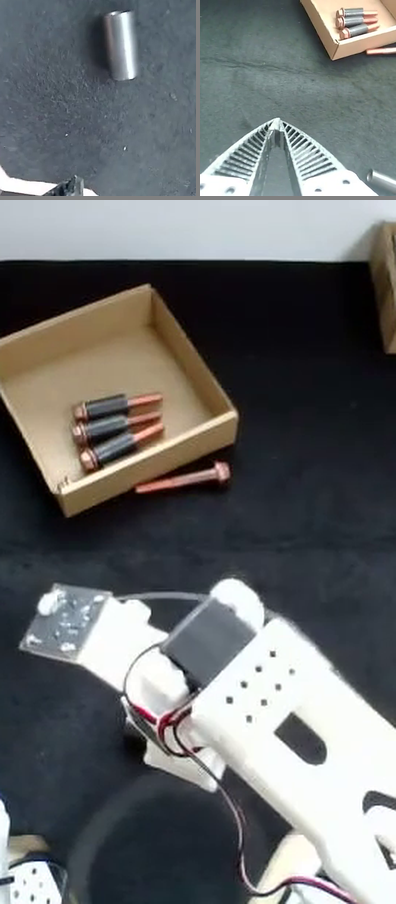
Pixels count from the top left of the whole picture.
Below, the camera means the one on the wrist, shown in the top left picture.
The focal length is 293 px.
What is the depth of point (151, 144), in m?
0.202
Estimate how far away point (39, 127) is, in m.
0.201
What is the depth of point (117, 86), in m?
0.185
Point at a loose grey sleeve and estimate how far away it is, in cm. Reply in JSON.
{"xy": [121, 44], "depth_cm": 16.7}
